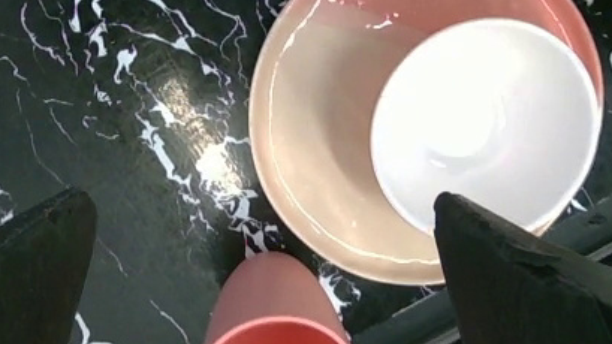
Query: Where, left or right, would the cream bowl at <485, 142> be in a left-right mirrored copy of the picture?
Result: Left.
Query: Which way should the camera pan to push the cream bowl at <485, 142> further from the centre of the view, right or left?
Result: Left.
